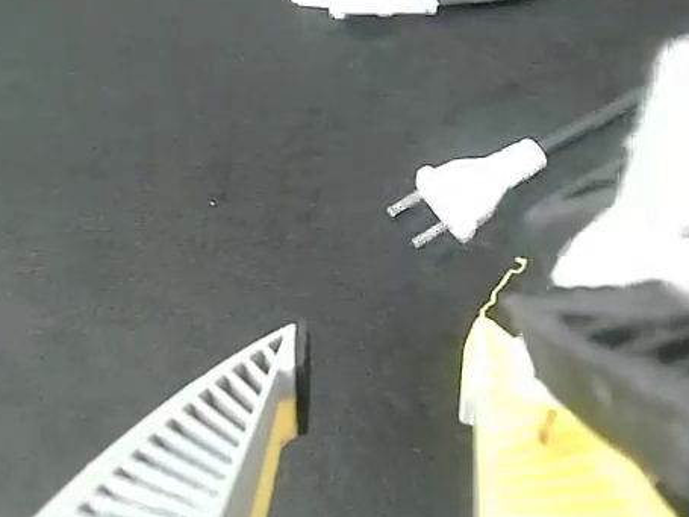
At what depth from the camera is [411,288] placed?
0.710ft

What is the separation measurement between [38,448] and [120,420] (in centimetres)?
2.7

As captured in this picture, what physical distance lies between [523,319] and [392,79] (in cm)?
19.0

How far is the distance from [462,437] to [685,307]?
12.9 cm

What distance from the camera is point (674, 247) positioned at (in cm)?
7.0

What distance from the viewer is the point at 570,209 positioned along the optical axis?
0.097 meters

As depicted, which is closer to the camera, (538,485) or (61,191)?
(538,485)

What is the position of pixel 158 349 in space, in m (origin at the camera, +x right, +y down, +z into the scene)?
(-0.060, 0.029, 0.223)

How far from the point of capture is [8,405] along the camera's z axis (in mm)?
223

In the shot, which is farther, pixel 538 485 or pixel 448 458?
pixel 448 458

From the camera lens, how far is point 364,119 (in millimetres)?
251

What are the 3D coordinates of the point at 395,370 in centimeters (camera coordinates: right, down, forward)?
(1.5, 3.3, 20.5)

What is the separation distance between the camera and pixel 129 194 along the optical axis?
25.5cm

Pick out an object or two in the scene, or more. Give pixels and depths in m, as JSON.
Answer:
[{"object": "loose plug", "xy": [467, 190], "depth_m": 0.215}]

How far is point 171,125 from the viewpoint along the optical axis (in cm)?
26.7

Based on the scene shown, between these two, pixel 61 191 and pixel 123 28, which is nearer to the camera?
pixel 61 191

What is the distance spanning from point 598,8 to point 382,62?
0.271ft

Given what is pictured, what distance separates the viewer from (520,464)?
0.095 m
